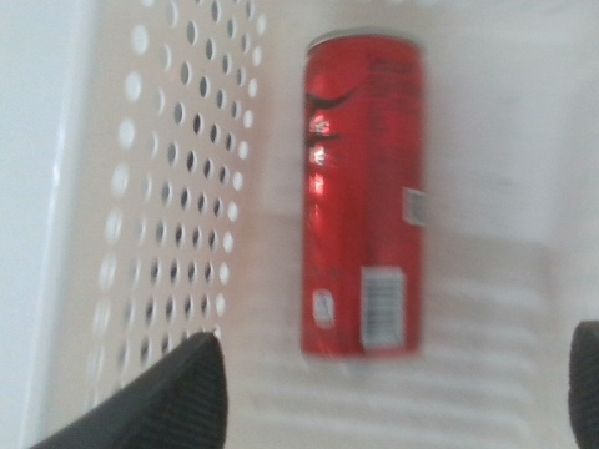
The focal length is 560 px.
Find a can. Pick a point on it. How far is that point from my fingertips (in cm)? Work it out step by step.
Where the fingertips would meet: at (396, 371), depth ≈ 11.9 cm
Can: at (362, 193), depth ≈ 23.5 cm
Forward = object depth - fingertip depth = 23.5 - 11.9 = 11.6 cm
Right of the fingertips ≈ -1.0 cm
Down from the fingertips ≈ -4.4 cm
Straight-line distance = √(forward² + right² + down²) = √(11.6² + (-1.0)² + (-4.4)²) = 12.4 cm
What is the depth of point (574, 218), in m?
0.291
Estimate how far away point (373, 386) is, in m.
0.288
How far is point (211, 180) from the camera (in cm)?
24.8
